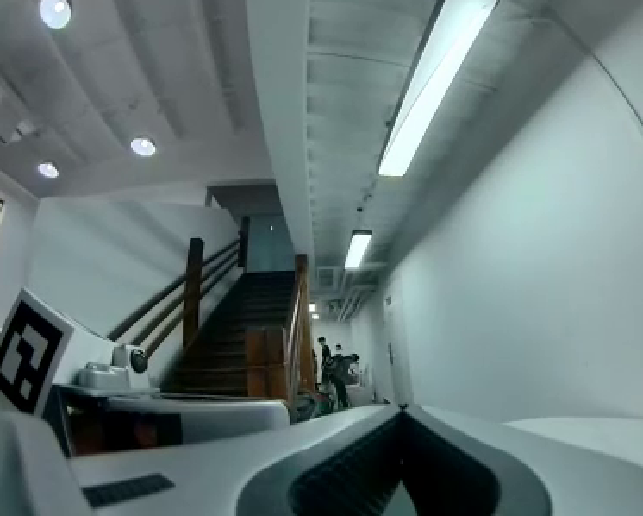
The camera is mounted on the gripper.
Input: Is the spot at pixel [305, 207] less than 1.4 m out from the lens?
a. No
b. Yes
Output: a
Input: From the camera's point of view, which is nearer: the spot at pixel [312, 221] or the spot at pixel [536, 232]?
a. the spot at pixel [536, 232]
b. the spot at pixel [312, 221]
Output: a
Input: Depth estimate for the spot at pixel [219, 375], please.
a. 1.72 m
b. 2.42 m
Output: b
